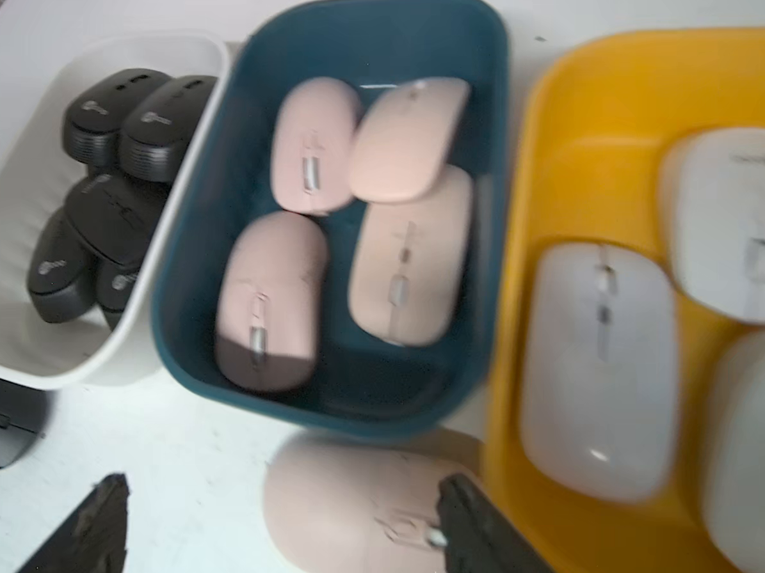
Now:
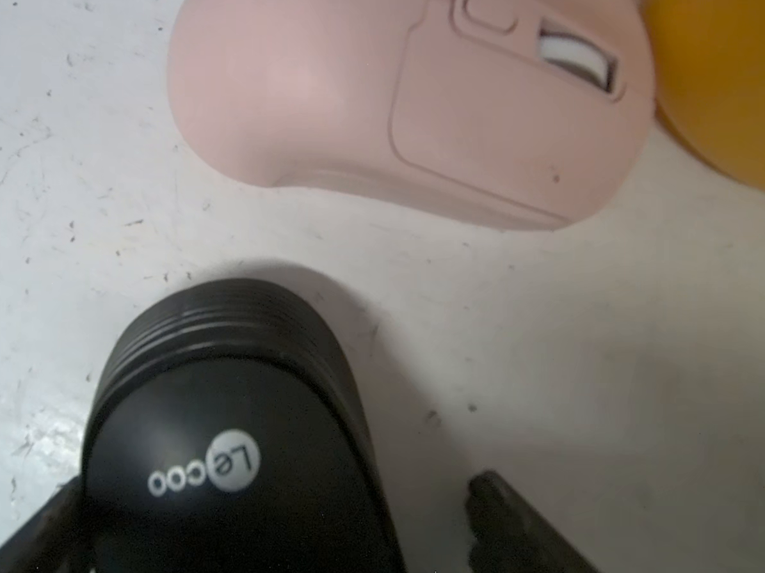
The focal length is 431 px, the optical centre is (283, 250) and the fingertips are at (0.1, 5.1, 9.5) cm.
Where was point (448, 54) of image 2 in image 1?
[387, 549]
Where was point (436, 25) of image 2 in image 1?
[380, 536]
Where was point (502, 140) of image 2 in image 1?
out of view
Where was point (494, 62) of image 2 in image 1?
[407, 551]
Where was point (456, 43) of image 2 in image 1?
[390, 544]
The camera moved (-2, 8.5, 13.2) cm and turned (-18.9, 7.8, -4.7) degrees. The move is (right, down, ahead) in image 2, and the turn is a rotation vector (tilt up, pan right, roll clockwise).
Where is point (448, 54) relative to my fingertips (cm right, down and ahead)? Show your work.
Match in image 1: (387, 549)
Lens distortion: small, but non-square pixels can throw off triangulation
Depth ≈ 7.6 cm
Right of the camera ≈ 2.9 cm
Down from the camera ≈ -3.2 cm
Offset = (right, down, depth) - fingertips = (2.9, -3.2, 7.6) - (0.1, 5.1, 9.5) = (2.8, -8.3, -1.9) cm
Is that point where the fingertips would close? no
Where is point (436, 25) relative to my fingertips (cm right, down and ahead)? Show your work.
Match in image 1: (380, 536)
Lens distortion: small, but non-square pixels can throw off triangulation
Depth ≈ 7.6 cm
Right of the camera ≈ 2.7 cm
Down from the camera ≈ -3.7 cm
Offset = (right, down, depth) - fingertips = (2.7, -3.7, 7.6) - (0.1, 5.1, 9.5) = (2.6, -8.8, -1.9) cm
Is that point where the fingertips would close? no
